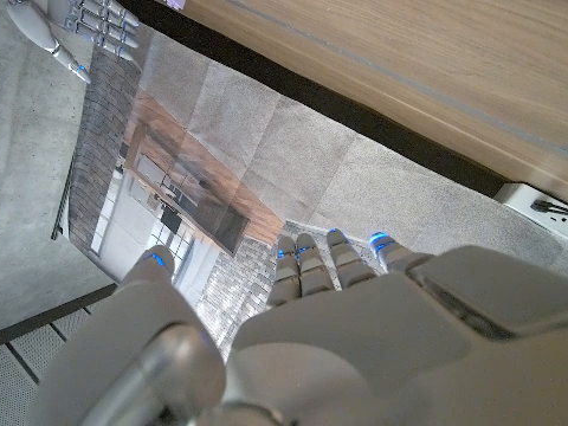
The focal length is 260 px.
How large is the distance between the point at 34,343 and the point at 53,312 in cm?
20.1

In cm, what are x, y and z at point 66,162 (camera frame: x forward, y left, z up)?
(104.0, 95.1, 20.4)

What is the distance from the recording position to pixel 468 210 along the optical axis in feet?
1.96

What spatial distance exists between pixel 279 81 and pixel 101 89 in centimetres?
65.1

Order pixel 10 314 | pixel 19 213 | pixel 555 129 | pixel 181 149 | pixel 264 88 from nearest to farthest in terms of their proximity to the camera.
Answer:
pixel 555 129, pixel 264 88, pixel 181 149, pixel 19 213, pixel 10 314

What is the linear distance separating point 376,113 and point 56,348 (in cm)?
173.3

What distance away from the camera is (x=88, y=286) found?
5.025 feet

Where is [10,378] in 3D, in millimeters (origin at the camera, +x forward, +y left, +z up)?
(994, 1232, -684)

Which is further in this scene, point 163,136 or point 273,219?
point 163,136

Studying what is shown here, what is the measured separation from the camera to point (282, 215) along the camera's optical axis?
0.71m

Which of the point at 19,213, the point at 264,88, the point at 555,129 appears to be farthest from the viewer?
the point at 19,213

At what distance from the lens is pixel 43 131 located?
90.1 cm

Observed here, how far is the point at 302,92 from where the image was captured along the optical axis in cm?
71.0

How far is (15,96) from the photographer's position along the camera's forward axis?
78.4 cm

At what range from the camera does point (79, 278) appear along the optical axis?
1.43 m

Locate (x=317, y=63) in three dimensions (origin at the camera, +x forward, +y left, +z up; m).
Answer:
(0.556, -0.064, 0.276)

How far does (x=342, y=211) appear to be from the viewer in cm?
66.7

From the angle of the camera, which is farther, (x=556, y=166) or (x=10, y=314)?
(x=10, y=314)

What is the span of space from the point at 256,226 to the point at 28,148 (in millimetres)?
935

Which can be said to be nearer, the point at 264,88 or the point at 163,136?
the point at 264,88

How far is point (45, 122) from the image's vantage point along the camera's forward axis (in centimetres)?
89.4

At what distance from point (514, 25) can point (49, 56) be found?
120.4 centimetres

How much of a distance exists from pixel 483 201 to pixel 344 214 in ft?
0.87
